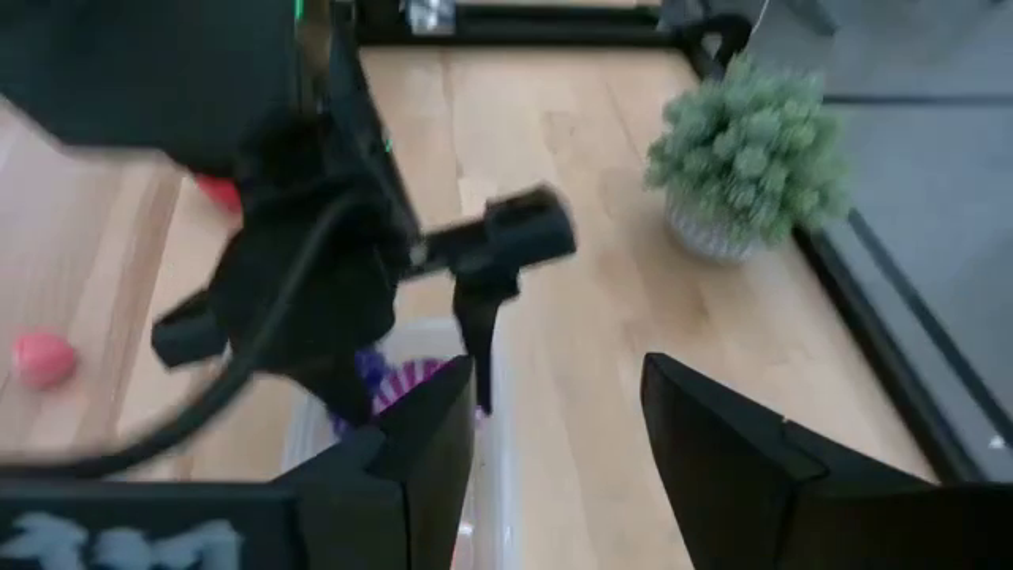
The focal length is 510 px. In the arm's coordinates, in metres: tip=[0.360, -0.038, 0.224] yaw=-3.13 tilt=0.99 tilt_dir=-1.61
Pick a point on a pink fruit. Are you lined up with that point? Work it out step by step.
Pink fruit: pixel (43, 353)
Spot straight below the gripper: (492, 554)
Error right in the picture ≈ -0.282 m
Error up in the picture ≈ 0.100 m
Picture right, in the arm's axes = (cos(yaw), sin(yaw)) = (cos(-3.13), sin(-3.13)) = (-1.000, -0.012)
Picture up, in the arm's axes = (-sin(yaw), cos(yaw)) = (0.012, -1.000)
Move = error right × picture right + error up × picture up = -0.282 × (-1.000, -0.012) + 0.100 × (0.012, -1.000) = (0.283, -0.097) m
Target = tip + move = (0.360, -0.038) + (0.283, -0.097) = (0.643, -0.135) m
Length of the move = √(0.283² + (-0.097)²) = 0.299 m
Lined up (within 0.02 m)? 0.299 ≥ 0.02, so no
